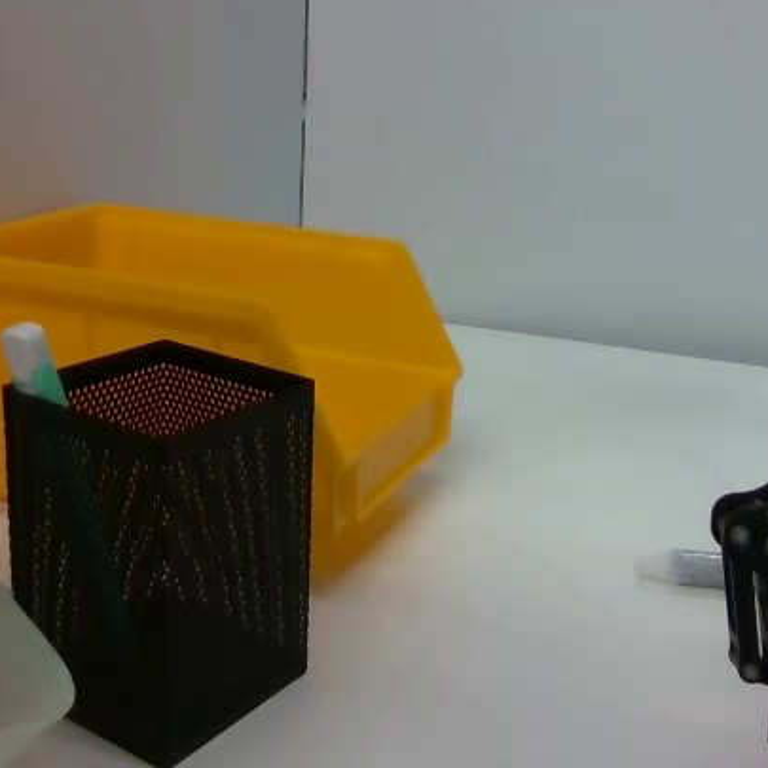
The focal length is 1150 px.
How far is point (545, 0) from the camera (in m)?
0.82
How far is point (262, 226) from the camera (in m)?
0.59
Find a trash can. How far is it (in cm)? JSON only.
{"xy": [203, 315], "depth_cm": 45.6}
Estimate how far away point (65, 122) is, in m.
0.61
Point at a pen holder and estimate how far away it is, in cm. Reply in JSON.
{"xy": [165, 569], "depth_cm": 33.8}
